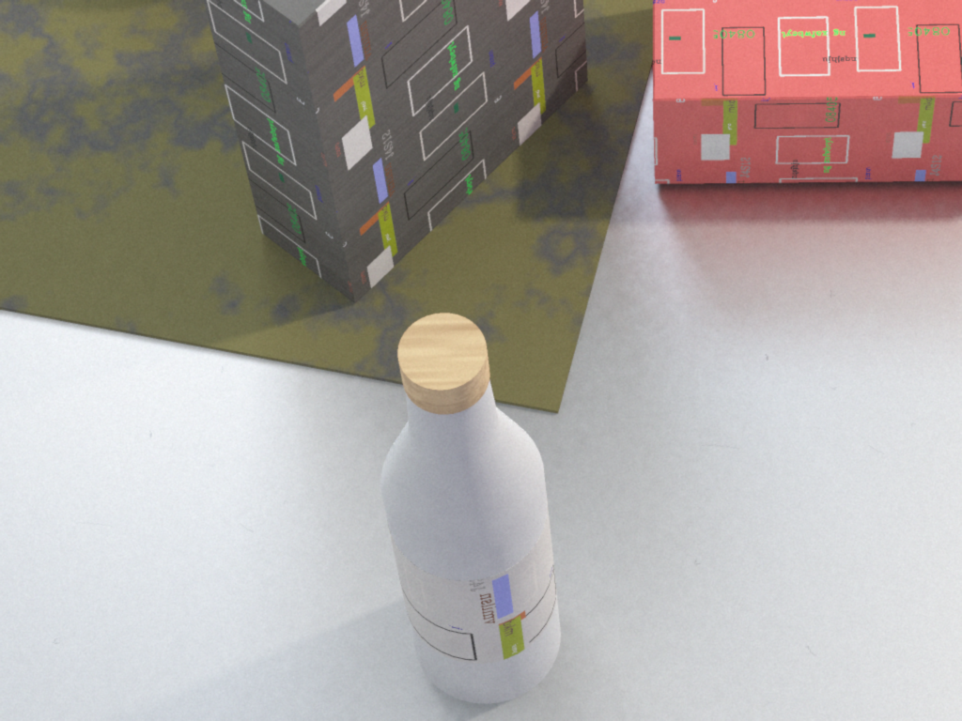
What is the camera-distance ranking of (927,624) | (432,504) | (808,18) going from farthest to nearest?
(808,18)
(927,624)
(432,504)

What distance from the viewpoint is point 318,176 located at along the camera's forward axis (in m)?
1.136

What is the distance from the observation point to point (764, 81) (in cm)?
118.1

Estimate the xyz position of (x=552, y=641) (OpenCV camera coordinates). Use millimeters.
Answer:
(29, 112, 1110)

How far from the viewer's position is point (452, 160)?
120.6 cm

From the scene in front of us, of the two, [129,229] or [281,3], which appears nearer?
[281,3]

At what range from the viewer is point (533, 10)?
1183 mm

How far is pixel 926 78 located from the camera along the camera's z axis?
1.176 metres

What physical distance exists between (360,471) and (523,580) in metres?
0.158

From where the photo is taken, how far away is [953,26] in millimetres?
1188

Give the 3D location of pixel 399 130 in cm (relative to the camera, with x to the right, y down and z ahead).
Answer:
(-3.4, -9.5, 115.3)

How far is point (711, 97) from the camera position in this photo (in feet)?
3.866

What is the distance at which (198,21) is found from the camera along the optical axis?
1.299 metres

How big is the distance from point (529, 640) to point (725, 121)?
0.253 metres

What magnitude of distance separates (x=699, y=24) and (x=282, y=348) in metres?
0.228

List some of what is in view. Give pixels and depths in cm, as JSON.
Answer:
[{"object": "bottle", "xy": [469, 522], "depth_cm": 99.0}]

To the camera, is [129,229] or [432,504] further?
[129,229]

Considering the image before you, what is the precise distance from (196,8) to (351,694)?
35.8cm
